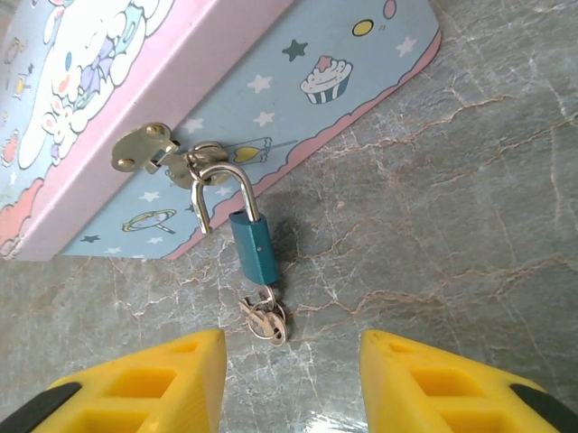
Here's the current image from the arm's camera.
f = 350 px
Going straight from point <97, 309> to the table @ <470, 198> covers twenty-four centimetres.
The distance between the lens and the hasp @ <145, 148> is ten centimetres.
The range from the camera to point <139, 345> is twenty centimetres.
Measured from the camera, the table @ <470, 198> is eleven centimetres away.
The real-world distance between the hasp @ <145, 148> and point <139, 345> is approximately fourteen centimetres.
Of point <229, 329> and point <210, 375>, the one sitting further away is point <229, 329>.
